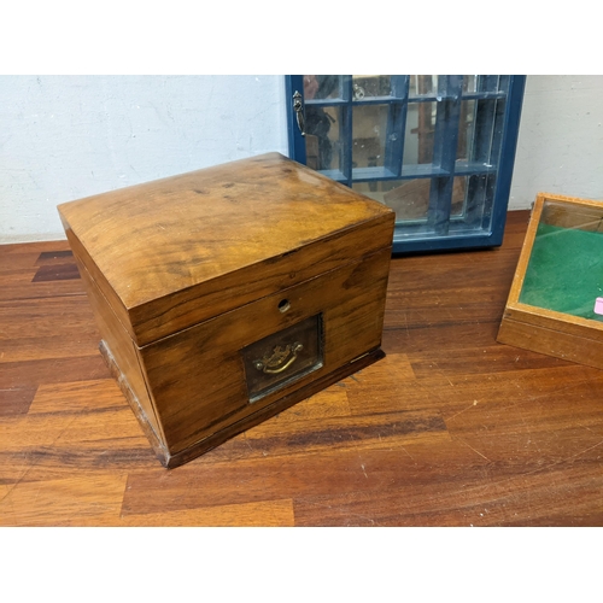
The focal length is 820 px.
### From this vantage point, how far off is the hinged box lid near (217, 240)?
Roughly 76.4 cm.

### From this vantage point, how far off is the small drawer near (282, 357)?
Roughly 82.8 cm.

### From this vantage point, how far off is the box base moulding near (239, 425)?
Roughly 82.8 cm.

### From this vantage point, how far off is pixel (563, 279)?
Roughly 95.3 cm.

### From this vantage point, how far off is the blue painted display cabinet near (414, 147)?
Roughly 106.6 cm.

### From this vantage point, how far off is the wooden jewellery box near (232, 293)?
Roughly 74.0 cm.

